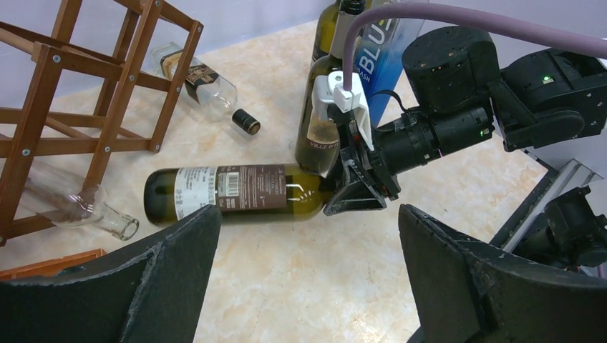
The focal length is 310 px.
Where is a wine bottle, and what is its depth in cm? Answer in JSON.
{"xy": [270, 192], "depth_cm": 35.6}
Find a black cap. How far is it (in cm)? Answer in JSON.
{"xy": [243, 119], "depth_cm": 54.9}
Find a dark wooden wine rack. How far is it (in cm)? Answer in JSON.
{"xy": [57, 56], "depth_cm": 31.1}
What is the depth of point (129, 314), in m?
0.07
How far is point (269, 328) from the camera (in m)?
0.40
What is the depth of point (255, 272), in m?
0.44
